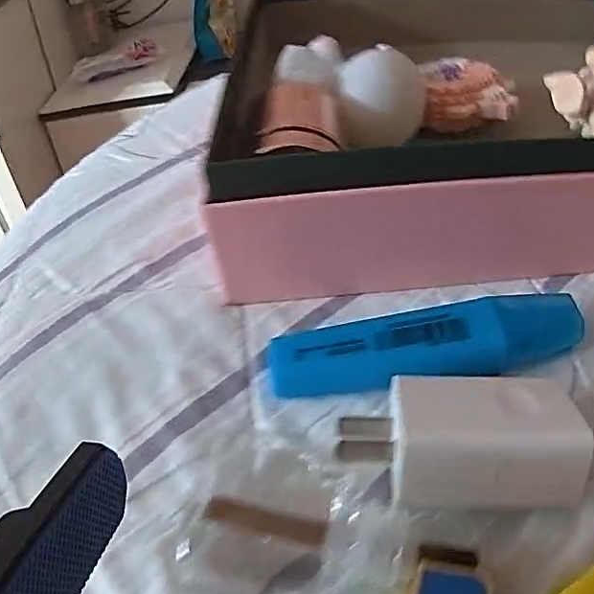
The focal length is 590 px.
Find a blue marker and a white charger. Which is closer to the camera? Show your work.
Blue marker: at (487, 335), depth ≈ 18.2 cm
White charger: at (455, 440), depth ≈ 13.4 cm
Depths: 13.4 < 18.2
Closer: white charger
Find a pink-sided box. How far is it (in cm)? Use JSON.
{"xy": [519, 197], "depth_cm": 19.3}
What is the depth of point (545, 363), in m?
0.189
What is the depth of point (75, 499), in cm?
8.4
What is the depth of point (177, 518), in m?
0.150
